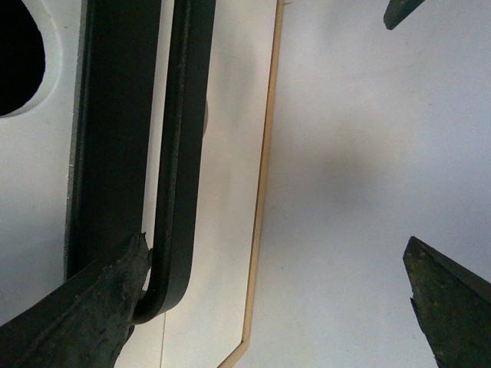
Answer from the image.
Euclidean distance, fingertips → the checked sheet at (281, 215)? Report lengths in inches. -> I don't see the checked sheet anywhere in the frame.
